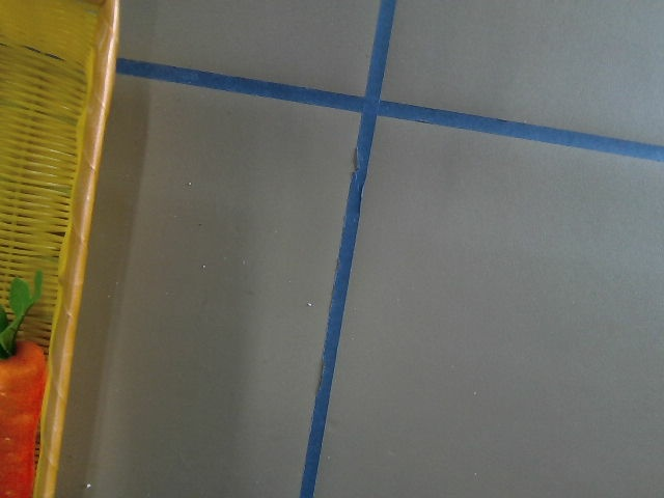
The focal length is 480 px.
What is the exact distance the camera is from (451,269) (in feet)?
1.089

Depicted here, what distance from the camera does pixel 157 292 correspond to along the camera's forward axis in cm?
32.9

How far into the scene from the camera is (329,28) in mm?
308

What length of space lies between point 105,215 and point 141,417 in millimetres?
145

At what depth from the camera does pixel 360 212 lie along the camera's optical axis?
0.325 meters

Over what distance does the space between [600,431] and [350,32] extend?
0.331 metres

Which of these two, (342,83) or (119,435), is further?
(119,435)

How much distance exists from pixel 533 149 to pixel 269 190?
17.9 cm

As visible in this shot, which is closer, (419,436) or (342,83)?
(342,83)

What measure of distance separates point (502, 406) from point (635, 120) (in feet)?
0.709

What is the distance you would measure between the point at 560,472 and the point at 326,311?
212mm

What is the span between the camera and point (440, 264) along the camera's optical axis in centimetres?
33.1

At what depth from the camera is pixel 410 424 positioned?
347mm

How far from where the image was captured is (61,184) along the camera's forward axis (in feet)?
1.026

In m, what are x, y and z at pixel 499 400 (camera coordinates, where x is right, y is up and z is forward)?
(0.120, -0.111, 0.345)

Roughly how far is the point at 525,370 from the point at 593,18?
241 mm

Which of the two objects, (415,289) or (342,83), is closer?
(342,83)

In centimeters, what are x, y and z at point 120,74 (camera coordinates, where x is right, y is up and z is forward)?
(-13.6, 11.1, 30.7)

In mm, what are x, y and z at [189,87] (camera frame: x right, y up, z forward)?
(-93, 103, 309)

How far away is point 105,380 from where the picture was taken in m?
0.337

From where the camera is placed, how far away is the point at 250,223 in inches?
12.75
